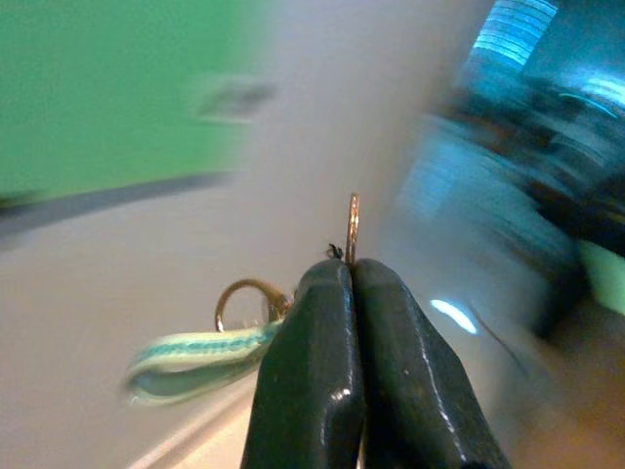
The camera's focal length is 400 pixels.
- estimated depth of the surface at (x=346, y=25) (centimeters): 43.3
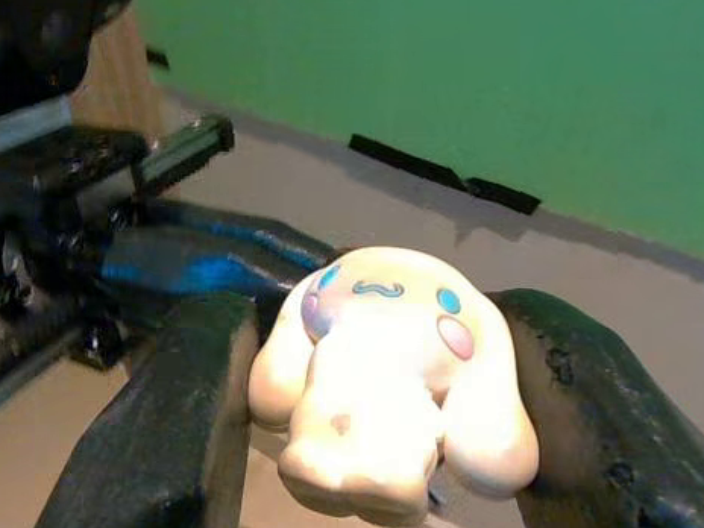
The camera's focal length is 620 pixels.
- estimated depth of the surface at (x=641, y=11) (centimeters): 35.1
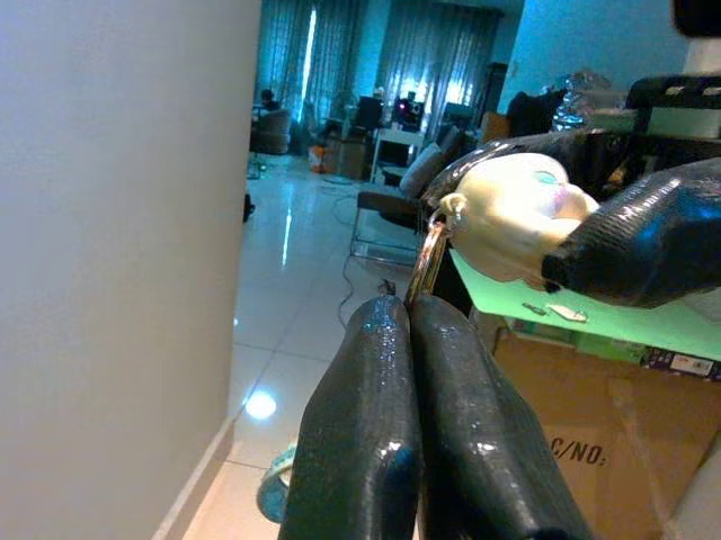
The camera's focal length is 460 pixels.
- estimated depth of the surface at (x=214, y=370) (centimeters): 93.6
